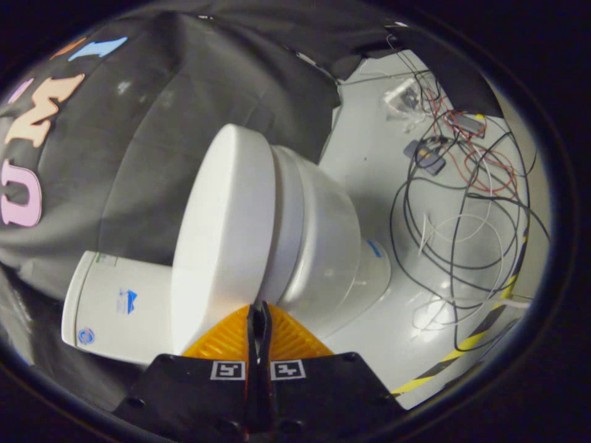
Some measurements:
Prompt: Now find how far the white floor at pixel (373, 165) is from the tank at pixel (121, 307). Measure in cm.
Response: 79.8 cm

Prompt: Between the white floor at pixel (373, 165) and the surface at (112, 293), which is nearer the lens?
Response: the surface at (112, 293)

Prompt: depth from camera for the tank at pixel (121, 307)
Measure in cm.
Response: 28.0 cm

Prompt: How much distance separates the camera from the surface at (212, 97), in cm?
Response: 52.4 cm

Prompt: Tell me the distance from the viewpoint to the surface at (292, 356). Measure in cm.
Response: 7.7 cm

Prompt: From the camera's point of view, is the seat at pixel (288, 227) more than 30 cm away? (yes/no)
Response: no

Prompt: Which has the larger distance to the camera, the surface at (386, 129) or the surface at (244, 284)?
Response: the surface at (386, 129)

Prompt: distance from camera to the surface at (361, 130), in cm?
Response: 63.4 cm

